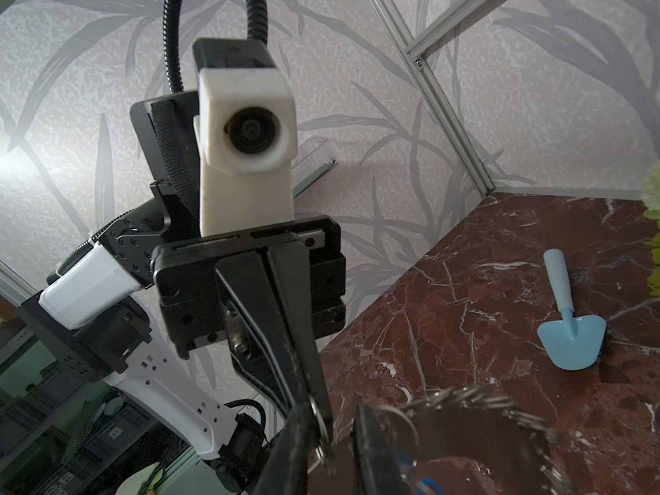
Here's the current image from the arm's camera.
Operator: What's the depth of the spot at (585,167) in this frame?
A) 398mm
B) 573mm
Robot: B
Operator: What's the depth of the spot at (5,74) in this frame?
A) 592mm
B) 1295mm
C) 876mm
Robot: A
Operator: What's the depth of the spot at (519,145) in this frame?
A) 1222mm
B) 666mm
C) 2243mm
Robot: B
Operator: What's the depth of the spot at (171,421) in this frame?
A) 429mm
B) 46mm
C) 97mm
D) 204mm
Robot: A
Operator: What's the depth of the spot at (301,82) in this frame?
A) 711mm
B) 6628mm
C) 1496mm
D) 3149mm
Robot: A
Operator: What's the depth of the spot at (176,130) in this frame?
A) 187mm
B) 86mm
Robot: A
Operator: What's the z-distance of the spot at (543,404) from the camera?
A) 362mm
B) 522mm
Robot: A
Operator: I want to know how far the spot at (176,130) is from the spot at (585,167).
A) 703mm
B) 1057mm
Robot: A
